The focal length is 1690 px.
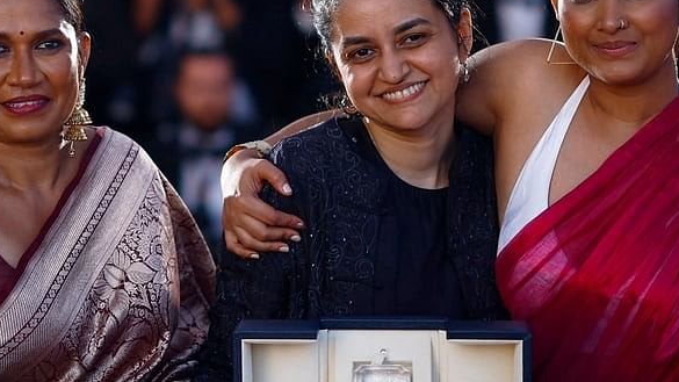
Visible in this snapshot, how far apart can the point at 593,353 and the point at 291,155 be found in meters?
0.60

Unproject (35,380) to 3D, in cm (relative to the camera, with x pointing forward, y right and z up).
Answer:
(272, -49, -31)

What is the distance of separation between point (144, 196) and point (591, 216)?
75cm

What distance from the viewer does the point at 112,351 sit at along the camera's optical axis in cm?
280

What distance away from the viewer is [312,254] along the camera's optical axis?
9.05 feet

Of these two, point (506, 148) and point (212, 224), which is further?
point (212, 224)

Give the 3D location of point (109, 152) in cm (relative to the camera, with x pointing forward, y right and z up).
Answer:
(289, -39, 7)

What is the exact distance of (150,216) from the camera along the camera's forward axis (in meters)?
2.88

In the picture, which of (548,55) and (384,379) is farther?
(548,55)

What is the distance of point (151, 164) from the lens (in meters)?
2.96

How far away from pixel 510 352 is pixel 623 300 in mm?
464

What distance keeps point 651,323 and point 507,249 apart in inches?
10.3

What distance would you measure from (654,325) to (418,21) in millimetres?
621

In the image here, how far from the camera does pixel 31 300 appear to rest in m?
2.67

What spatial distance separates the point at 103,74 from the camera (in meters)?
5.65

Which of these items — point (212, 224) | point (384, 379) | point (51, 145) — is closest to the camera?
point (384, 379)

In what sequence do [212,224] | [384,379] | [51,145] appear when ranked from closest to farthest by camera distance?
[384,379] → [51,145] → [212,224]

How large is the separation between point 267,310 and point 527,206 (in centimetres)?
48

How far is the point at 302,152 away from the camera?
283cm

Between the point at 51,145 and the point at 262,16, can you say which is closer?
the point at 51,145

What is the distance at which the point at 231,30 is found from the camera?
5.75m

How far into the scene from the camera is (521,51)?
9.95ft

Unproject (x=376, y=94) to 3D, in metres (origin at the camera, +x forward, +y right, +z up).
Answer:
(2.73, 0.06, 0.15)
